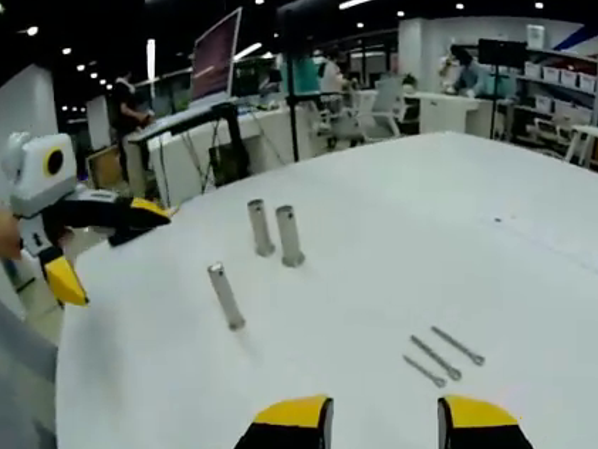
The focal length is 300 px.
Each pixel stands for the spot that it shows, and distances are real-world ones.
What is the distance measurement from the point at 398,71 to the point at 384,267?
6755 millimetres

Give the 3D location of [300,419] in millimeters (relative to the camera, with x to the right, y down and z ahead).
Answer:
(-3, 61, 81)

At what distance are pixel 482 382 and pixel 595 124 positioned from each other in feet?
17.042

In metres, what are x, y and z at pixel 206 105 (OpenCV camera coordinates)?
(-0.233, -0.283, 0.664)

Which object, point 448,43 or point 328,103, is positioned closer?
point 328,103

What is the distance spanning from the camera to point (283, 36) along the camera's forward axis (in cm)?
175.1

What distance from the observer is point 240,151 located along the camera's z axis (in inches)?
36.91

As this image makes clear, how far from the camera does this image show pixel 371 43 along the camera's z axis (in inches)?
227.88

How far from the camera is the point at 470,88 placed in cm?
350.5

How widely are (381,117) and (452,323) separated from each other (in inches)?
104.63

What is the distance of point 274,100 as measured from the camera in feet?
8.428

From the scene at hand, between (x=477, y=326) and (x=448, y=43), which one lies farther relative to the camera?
(x=448, y=43)

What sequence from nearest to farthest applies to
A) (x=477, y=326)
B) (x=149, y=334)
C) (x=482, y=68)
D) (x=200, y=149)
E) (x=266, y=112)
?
(x=477, y=326), (x=149, y=334), (x=200, y=149), (x=266, y=112), (x=482, y=68)

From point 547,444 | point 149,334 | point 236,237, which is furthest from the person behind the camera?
point 236,237

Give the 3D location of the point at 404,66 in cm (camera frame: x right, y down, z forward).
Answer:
(202.7, -353.4, 564.6)

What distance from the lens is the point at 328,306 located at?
262 mm

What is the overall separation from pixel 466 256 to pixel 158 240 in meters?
0.448

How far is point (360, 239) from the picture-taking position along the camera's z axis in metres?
0.360

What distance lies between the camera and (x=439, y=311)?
0.750 feet

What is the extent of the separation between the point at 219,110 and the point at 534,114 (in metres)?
5.034

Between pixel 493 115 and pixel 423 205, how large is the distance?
11.923 ft

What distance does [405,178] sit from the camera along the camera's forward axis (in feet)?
1.758

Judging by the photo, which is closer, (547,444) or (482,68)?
(547,444)
